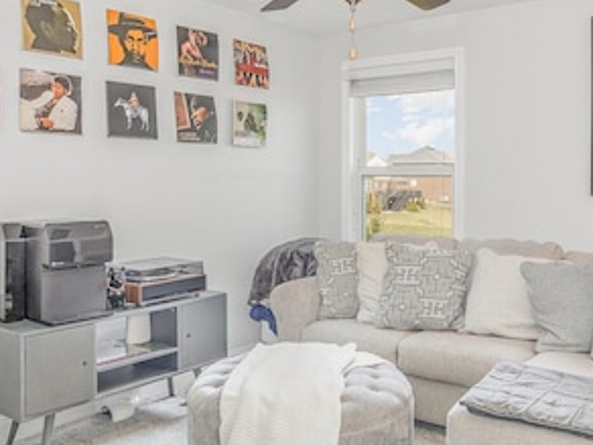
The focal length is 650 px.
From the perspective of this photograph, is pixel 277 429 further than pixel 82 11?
No

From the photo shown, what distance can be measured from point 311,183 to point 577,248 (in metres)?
2.07

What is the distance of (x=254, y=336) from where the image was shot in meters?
4.72

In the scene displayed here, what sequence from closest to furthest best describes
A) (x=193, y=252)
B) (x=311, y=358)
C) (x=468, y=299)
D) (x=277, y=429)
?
(x=277, y=429) < (x=311, y=358) < (x=468, y=299) < (x=193, y=252)

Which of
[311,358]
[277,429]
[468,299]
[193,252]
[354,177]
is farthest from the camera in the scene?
[354,177]

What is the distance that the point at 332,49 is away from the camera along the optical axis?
5.03m

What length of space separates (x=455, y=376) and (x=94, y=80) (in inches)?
97.7

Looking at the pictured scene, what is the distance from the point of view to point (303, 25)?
4.75m

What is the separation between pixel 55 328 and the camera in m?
3.04

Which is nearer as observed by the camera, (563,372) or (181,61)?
(563,372)

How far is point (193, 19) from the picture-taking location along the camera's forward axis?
13.6 feet

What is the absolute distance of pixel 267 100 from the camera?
4.66 meters

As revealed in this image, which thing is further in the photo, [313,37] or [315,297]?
[313,37]

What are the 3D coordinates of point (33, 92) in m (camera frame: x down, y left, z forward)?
(-0.66, 1.31, 3.38)

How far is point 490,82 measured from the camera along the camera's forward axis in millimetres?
4183

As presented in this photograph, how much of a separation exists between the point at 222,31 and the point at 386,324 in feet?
7.23

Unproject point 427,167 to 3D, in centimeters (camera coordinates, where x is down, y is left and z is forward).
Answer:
(-40, -95, 460)

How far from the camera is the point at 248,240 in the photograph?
4.58m

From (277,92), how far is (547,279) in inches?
96.7

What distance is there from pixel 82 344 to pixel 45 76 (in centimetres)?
138

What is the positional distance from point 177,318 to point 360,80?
7.74ft

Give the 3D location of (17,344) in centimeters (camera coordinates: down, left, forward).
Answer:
(53, 120, 296)

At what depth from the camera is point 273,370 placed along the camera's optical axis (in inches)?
105
